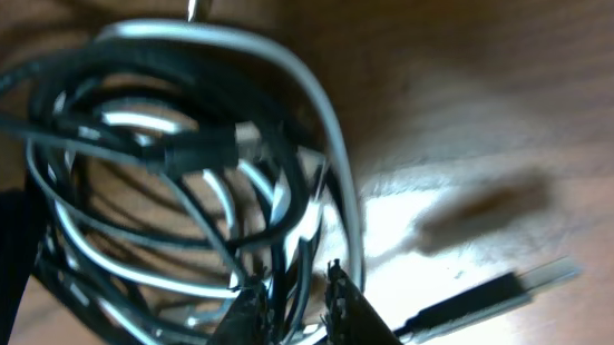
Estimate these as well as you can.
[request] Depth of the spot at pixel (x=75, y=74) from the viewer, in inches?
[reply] The depth is 3.8 inches.
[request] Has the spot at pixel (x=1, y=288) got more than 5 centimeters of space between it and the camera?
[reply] Yep
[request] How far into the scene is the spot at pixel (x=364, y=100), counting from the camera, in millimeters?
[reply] Somewhere near 100 millimeters.
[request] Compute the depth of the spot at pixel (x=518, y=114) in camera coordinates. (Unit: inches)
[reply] 3.7 inches from the camera.
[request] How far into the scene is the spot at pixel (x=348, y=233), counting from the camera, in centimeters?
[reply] The spot at pixel (x=348, y=233) sits about 11.5 centimeters away.
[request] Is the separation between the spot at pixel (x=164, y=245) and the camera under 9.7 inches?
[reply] Yep
